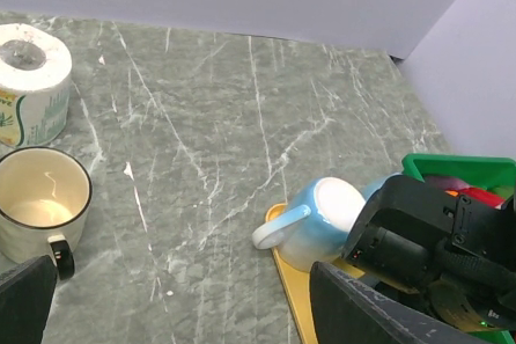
Query: For someone standing across from the camera and looking straight back at it, is the pale mug near (309, 233) to the left or right of the cream mug near (39, 187)?
(A) left
(B) right
Result: (A)
Query: Quick one: tapping the cream mug near (39, 187) to move it nearer the pale mug near (309, 233). left or right side, as seen in the image?
(A) left
(B) right
Result: (A)
